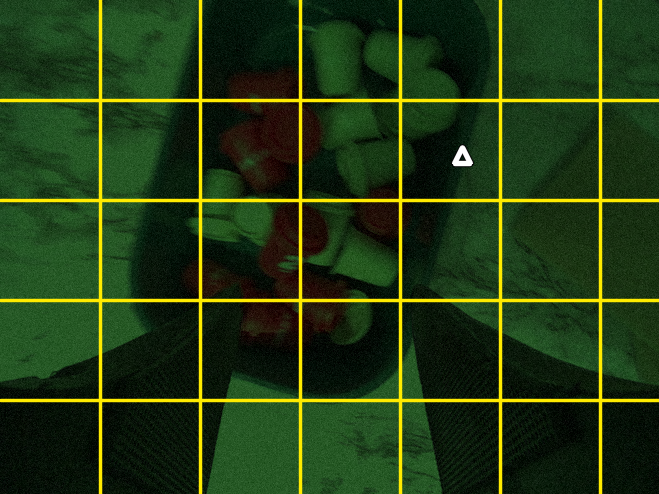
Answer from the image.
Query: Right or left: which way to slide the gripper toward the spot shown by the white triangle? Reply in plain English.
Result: Horizontally, the spot shown by the white triangle is offset from the gripper to the right.
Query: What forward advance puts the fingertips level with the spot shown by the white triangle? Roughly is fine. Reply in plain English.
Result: The along-axis distance from the fingertips to the spot shown by the white triangle works out to 9 cm.
